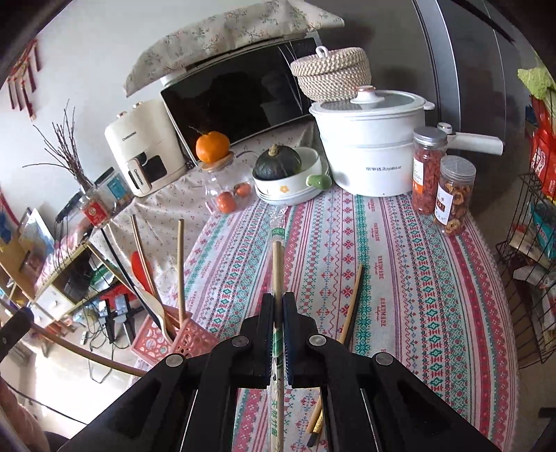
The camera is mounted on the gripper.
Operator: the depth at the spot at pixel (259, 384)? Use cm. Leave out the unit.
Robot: 6.7
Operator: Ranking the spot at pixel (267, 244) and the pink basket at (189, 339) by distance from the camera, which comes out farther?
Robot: spot at pixel (267, 244)
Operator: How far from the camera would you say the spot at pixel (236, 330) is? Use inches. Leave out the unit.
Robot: 11.3
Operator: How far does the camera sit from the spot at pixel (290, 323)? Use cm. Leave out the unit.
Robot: 9.2
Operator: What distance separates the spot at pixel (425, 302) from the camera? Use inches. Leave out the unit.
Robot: 8.7
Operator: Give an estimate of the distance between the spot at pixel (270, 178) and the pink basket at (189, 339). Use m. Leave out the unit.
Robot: 0.326
